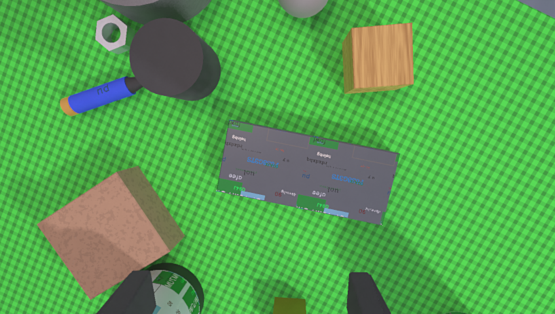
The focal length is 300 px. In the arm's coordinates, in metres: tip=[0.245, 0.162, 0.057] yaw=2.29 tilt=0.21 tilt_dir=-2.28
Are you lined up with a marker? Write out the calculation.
Marker: at (100, 95)
Going straight down, the gripper lands at: (273, 198)
Offset right in the image ≈ -0.144 m
Offset up in the image ≈ 0.092 m
Image right, in the arm's axes = (cos(yaw), sin(yaw)) = (cos(2.29), sin(2.29)) = (-0.659, 0.752)
Image up, in the arm's axes = (-sin(yaw), cos(yaw)) = (-0.752, -0.659)
Move = offset right * image right + offset up * image up = -0.144 * (-0.659, 0.752) + 0.092 * (-0.752, -0.659) = (0.026, -0.169) m
Goal = tip + move = (0.245, 0.162) + (0.026, -0.169) = (0.271, -0.007) m
Length of the move = sqrt(0.026^2 + (-0.169)^2) = 0.171 m
Lined up (within 0.02 m)? 0.171 >= 0.02, so no
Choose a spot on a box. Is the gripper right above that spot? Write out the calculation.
Box: at (307, 171)
Going straight down, the gripper lands at: (273, 198)
Offset right in the image ≈ 0.029 m
Offset up in the image ≈ 0.029 m
Image right, in the arm's axes = (cos(yaw), sin(yaw)) = (cos(2.29), sin(2.29)) = (-0.659, 0.752)
Image up, in the arm's axes = (-sin(yaw), cos(yaw)) = (-0.752, -0.659)
Move = offset right * image right + offset up * image up = 0.029 * (-0.659, 0.752) + 0.029 * (-0.752, -0.659) = (-0.041, 0.003) m
Goal = tip + move = (0.245, 0.162) + (-0.041, 0.003) = (0.204, 0.165) m
Length of the move = sqrt((-0.041)^2 + 0.003^2) = 0.041 m
Lined up (within 0.02 m)? 0.041 >= 0.02, so no
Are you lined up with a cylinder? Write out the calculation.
Cylinder: at (173, 61)
Going straight down, the gripper lands at: (273, 198)
Offset right in the image ≈ -0.067 m
Offset up in the image ≈ 0.112 m
Image right, in the arm's axes = (cos(yaw), sin(yaw)) = (cos(2.29), sin(2.29)) = (-0.659, 0.752)
Image up, in the arm's axes = (-sin(yaw), cos(yaw)) = (-0.752, -0.659)
Move = offset right * image right + offset up * image up = -0.067 * (-0.659, 0.752) + 0.112 * (-0.752, -0.659) = (-0.040, -0.124) m
Goal = tip + move = (0.245, 0.162) + (-0.040, -0.124) = (0.205, 0.038) m
Length of the move = sqrt((-0.040)^2 + (-0.124)^2) = 0.130 m
Lined up (within 0.02 m)? 0.130 >= 0.02, so no
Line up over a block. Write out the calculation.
Block: at (378, 58)
Going straight down, the gripper lands at: (273, 198)
Offset right in the image ≈ 0.079 m
Offset up in the image ≈ 0.113 m
Image right, in the arm's axes = (cos(yaw), sin(yaw)) = (cos(2.29), sin(2.29)) = (-0.659, 0.752)
Image up, in the arm's axes = (-sin(yaw), cos(yaw)) = (-0.752, -0.659)
Move = offset right * image right + offset up * image up = 0.079 * (-0.659, 0.752) + 0.113 * (-0.752, -0.659) = (-0.137, -0.015) m
Goal = tip + move = (0.245, 0.162) + (-0.137, -0.015) = (0.108, 0.147) m
Length of the move = sqrt((-0.137)^2 + (-0.015)^2) = 0.138 m
Lined up to begin with (within 0.02 m)? 0.138 >= 0.02, so no
